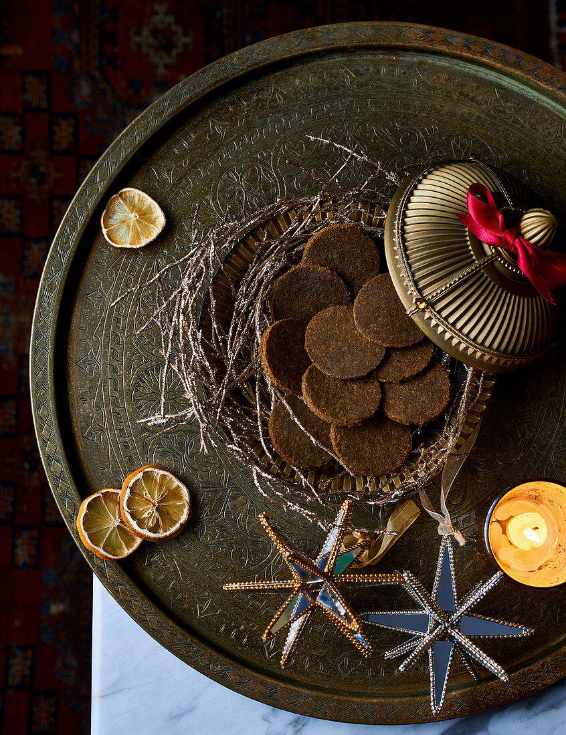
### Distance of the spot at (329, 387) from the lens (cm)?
Maybe 59.3 cm.

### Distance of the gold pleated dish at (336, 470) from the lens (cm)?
Maybe 62.2 cm.

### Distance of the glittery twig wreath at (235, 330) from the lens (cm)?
Maybe 63.9 cm.

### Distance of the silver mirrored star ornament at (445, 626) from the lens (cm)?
Maybe 59.3 cm.

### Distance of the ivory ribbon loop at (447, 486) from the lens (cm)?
Maybe 62.4 cm.

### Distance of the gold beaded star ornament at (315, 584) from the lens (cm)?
Maybe 58.4 cm.

